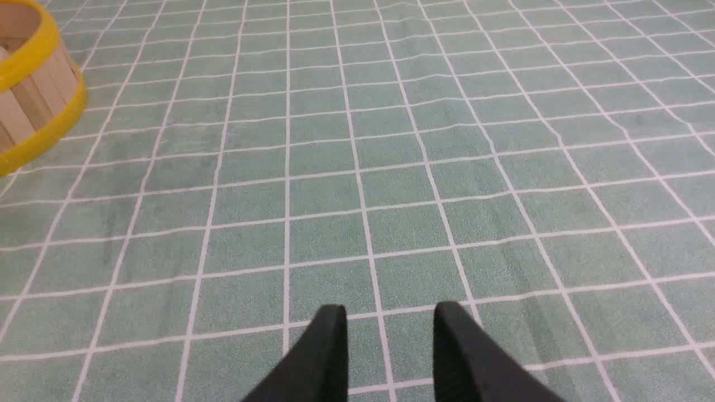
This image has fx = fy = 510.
Q1. Which one is less deep in the scene, the point at (217, 293) or the point at (596, 142)?
(1) the point at (596, 142) (2) the point at (217, 293)
A1. 2

Q2. Which one is closer to the lens, the point at (160, 79) or the point at (463, 365), in this image?
(1) the point at (463, 365) (2) the point at (160, 79)
A2. 1

Q3. What's the distance between the point at (217, 293) and the point at (382, 355)?
(1) 2 in (2) 4 in (3) 17 in (4) 8 in
A3. 2

Q4. How much distance separates the camera from the point at (206, 173)?
(1) 9 in (2) 14 in
A4. 2

Q5. Let me know whether the point at (160, 124) is farther from the camera than 10 in.
(1) Yes (2) No
A5. 1

Q6. Tell me if the point at (382, 355) is beyond 7 in from the camera.
(1) No (2) Yes
A6. 2

Q7. Any idea how far the point at (463, 365) is from the point at (160, 79)?
(1) 8 in (2) 18 in (3) 2 in (4) 4 in
A7. 2

